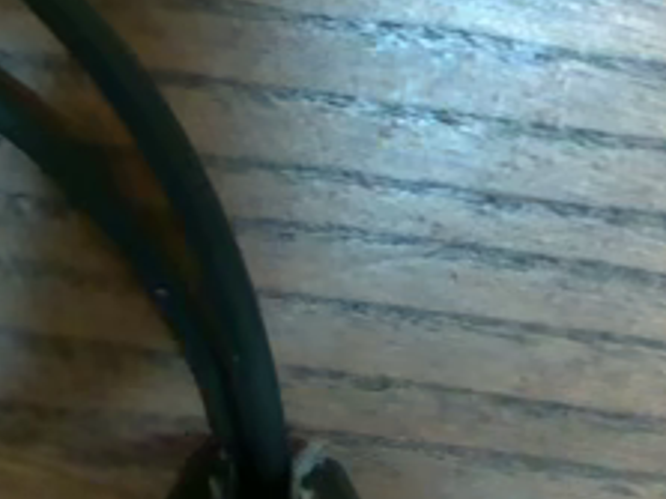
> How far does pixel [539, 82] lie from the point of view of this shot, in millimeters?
97
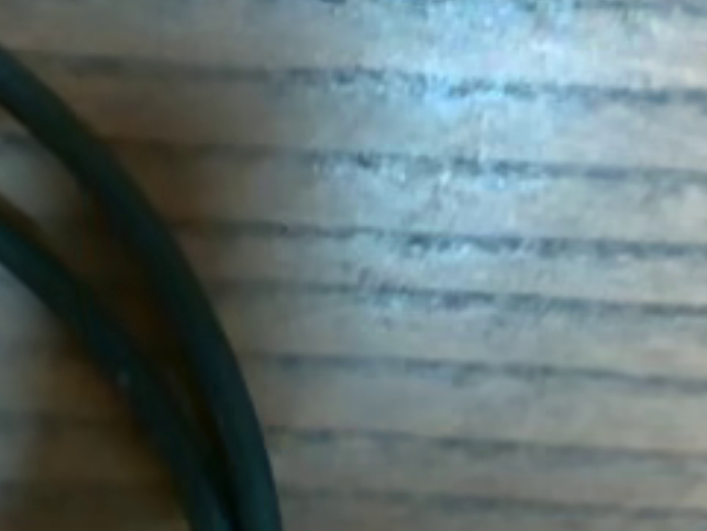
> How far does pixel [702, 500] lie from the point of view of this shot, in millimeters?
103
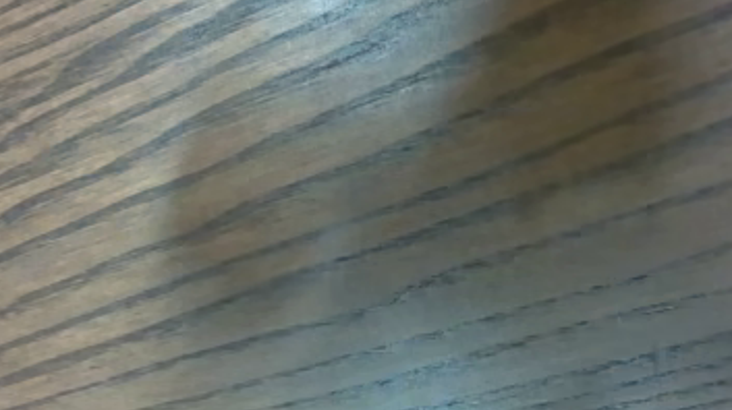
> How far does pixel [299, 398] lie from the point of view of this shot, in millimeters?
157
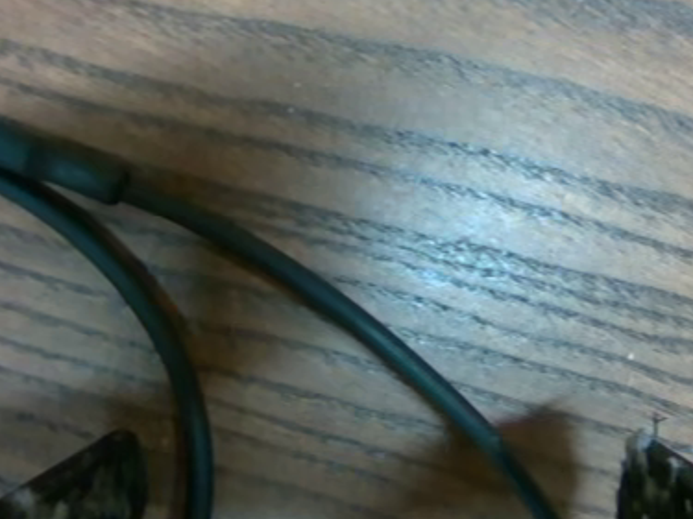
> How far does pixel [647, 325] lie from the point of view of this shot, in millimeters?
108
